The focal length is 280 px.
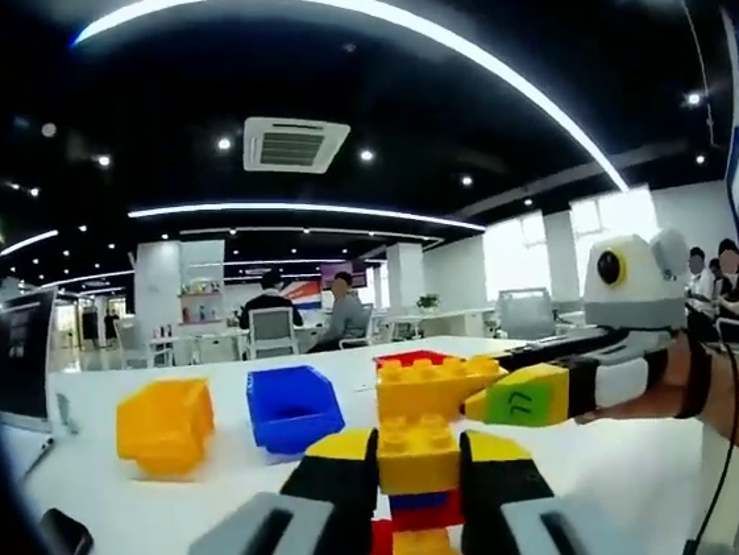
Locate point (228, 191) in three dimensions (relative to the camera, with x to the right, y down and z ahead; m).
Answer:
(-2.014, -1.230, 3.444)

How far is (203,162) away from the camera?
2.641 metres

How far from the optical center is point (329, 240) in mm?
5734

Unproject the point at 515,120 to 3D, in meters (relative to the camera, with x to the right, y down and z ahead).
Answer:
(1.488, -1.759, 2.361)

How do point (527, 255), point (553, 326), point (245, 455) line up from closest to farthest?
point (245, 455) < point (553, 326) < point (527, 255)

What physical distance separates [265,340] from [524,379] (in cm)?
270.2

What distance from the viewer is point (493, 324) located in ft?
13.864

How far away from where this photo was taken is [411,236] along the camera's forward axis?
5528 millimetres

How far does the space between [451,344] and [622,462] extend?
0.917 metres

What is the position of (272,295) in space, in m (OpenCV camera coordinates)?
(-1.006, 0.171, 2.735)

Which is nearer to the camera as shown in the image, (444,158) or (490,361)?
(490,361)

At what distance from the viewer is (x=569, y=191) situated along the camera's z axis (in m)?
3.631

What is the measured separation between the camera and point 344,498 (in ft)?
0.188

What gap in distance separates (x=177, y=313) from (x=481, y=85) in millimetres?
5178

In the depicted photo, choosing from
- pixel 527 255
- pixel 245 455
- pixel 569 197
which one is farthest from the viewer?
pixel 527 255

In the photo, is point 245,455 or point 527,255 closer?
point 245,455

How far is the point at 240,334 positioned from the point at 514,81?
3.448 m

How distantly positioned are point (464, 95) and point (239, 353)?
11.769ft

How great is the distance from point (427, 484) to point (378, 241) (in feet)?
19.259

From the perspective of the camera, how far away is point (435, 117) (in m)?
2.474

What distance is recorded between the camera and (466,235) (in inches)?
217.55

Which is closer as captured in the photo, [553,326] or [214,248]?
[553,326]

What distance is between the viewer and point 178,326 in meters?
3.232
